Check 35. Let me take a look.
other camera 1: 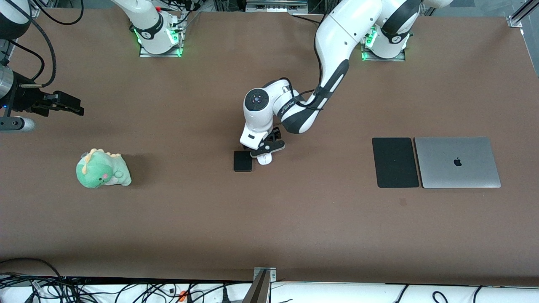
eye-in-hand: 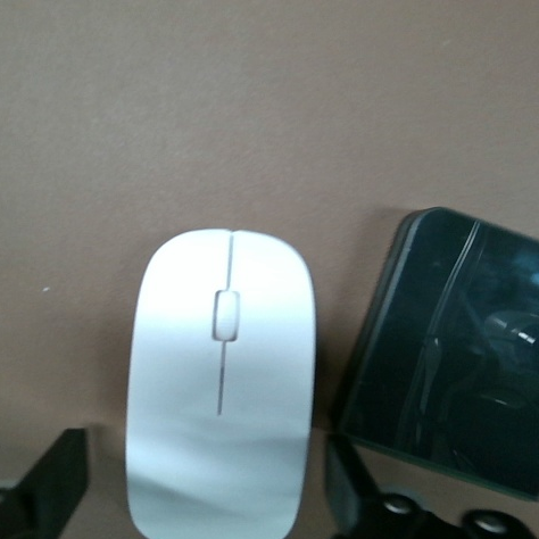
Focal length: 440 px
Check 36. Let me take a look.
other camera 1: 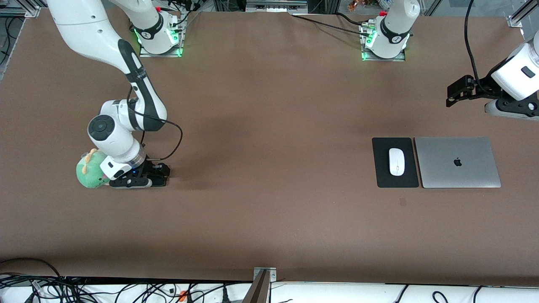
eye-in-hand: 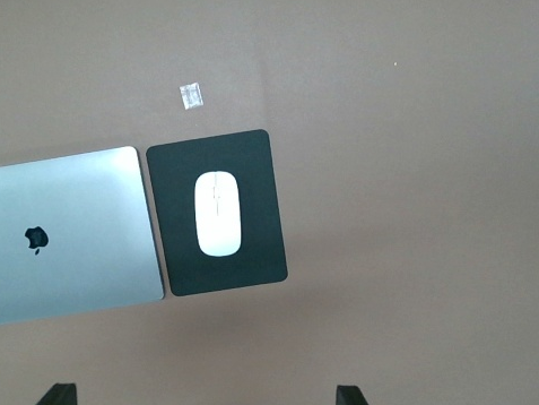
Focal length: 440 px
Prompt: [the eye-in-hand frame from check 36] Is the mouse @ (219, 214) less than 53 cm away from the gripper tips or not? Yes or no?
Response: yes

